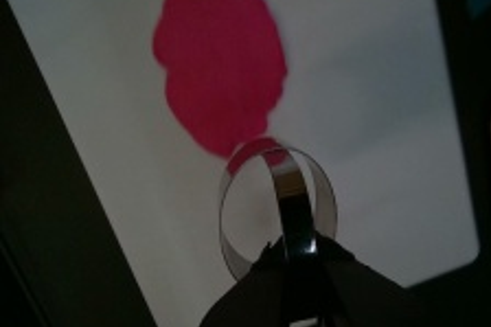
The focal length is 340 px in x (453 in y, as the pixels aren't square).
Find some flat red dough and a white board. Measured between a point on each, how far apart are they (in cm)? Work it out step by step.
Flat red dough: pixel (222, 44), depth ≈ 23.9 cm
White board: pixel (371, 88), depth ≈ 24.0 cm
Gap in the image plane ≈ 10.7 cm
Depth gap = 24.0 − 23.9 = 0.1 cm
Distance = √(gap in the image plane² + depth gap²) = √(10.7² + 0.1²) = 10.7 cm
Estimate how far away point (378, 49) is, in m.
0.234
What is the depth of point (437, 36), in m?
0.229
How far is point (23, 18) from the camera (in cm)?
24.6
